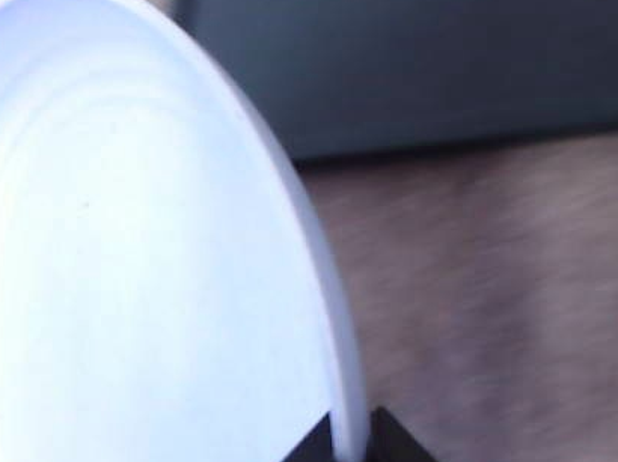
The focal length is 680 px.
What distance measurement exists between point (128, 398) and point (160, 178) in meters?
0.059

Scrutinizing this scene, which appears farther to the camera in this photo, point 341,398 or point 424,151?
point 424,151

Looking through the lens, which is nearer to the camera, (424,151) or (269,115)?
(424,151)

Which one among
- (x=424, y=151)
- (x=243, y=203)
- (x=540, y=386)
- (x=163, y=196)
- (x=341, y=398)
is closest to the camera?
(x=341, y=398)

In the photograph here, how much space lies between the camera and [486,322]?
21.4cm

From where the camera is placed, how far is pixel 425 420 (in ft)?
0.725

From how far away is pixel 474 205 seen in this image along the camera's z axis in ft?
0.746

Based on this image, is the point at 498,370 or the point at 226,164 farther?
the point at 498,370

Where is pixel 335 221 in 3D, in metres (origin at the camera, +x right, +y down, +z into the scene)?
(0.010, -0.004, 0.268)

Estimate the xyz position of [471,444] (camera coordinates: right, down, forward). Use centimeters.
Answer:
(5.1, 6.7, 20.8)

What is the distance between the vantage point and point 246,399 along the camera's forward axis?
0.471ft

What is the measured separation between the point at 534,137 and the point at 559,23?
0.038 metres

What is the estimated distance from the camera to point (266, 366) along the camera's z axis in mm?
138

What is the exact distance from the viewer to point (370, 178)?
0.261m

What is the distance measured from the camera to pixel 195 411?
0.158 meters

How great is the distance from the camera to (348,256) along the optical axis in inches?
10.21

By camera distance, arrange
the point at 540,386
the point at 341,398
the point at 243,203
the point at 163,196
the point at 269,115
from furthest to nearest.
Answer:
the point at 269,115 > the point at 540,386 > the point at 163,196 > the point at 243,203 > the point at 341,398

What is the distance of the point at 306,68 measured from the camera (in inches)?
11.65

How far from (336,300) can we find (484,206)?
0.139 m

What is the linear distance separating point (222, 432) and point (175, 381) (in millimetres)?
20

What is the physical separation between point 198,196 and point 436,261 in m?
0.106

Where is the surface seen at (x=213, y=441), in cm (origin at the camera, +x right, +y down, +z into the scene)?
(-2.1, 4.7, 15.2)

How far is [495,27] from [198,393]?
159mm
